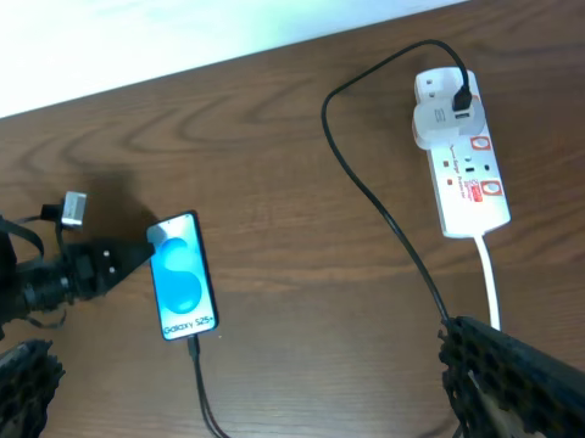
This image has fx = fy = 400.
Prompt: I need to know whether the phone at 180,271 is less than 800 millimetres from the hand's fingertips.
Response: yes

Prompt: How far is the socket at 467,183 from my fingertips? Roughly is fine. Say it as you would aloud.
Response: four hundred twenty-nine millimetres

